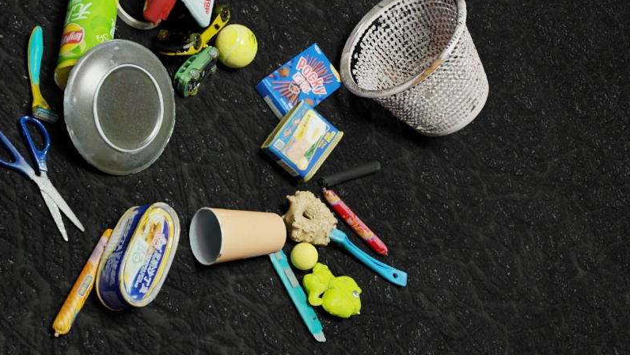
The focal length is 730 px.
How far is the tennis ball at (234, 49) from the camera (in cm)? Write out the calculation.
Edge pixels: (236, 24), (236, 68)
Actual size parallel to the image plane ≈ 6.9 cm
Apparent size = 68 - 24 = 44 px
Distance = focal length * actual size / apparent size = 730 * 6.9 / 44 = 114.5 cm
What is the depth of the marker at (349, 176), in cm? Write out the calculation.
Edge pixels: (319, 184), (381, 165)
Actual size parallel to the image plane ≈ 10.7 cm
Apparent size = sqrt((381 - 319)^2 + (184 - 165)^2) = 65 px
Distance = focal length * actual size / apparent size = 730 * 10.7 / 65 = 120.2 cm
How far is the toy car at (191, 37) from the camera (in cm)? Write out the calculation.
Edge pixels: (153, 51), (230, 16)
Actual size parallel to the image plane ≈ 12.7 cm
Apparent size = sqrt((230 - 153)^2 + (51 - 16)^2) = 85 px
Distance = focal length * actual size / apparent size = 730 * 12.7 / 85 = 109.1 cm
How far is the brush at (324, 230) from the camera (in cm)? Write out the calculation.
Edge pixels: (295, 193), (404, 286)
Actual size parallel to the image plane ≈ 22.4 cm
Apparent size = sqrt((404 - 295)^2 + (286 - 193)^2) = 143 px
Distance = focal length * actual size / apparent size = 730 * 22.4 / 143 = 114.3 cm
